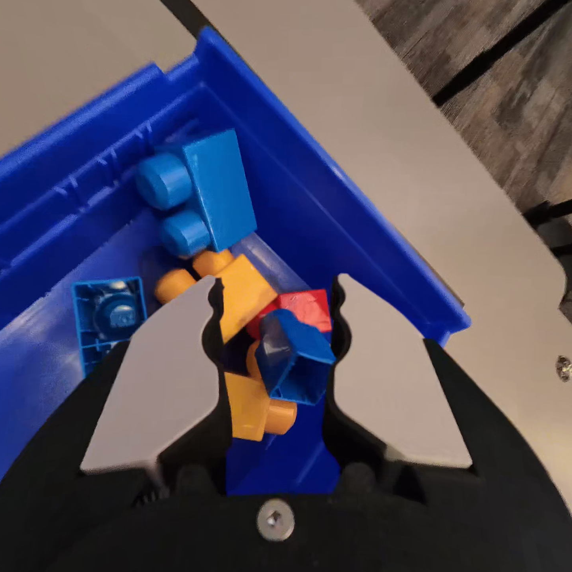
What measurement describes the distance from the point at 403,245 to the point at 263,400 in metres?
0.116

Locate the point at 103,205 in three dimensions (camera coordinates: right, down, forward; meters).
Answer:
(-0.103, -0.045, 0.180)

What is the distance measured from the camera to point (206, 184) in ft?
0.602

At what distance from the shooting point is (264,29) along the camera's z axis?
0.295 meters

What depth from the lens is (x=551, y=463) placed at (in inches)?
15.49

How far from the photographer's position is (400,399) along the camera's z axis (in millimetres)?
75

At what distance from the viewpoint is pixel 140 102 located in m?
0.148

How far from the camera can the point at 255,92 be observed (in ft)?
0.534

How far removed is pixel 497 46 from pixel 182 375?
0.801 metres

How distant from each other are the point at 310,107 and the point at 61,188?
0.768ft

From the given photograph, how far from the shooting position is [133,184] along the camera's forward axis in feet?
0.620

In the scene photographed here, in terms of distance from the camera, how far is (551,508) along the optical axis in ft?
0.179

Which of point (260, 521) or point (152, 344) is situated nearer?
point (260, 521)

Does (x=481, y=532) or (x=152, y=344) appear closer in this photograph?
(x=481, y=532)

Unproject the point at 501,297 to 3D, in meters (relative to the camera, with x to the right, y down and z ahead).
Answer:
(0.242, 0.015, 0.365)

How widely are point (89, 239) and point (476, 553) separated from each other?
21.9 centimetres

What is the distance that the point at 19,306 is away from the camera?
0.181 m

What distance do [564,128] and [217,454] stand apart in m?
2.559

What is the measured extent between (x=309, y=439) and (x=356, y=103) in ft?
1.015

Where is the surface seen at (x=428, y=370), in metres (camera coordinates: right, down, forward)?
(0.037, 0.022, 0.083)
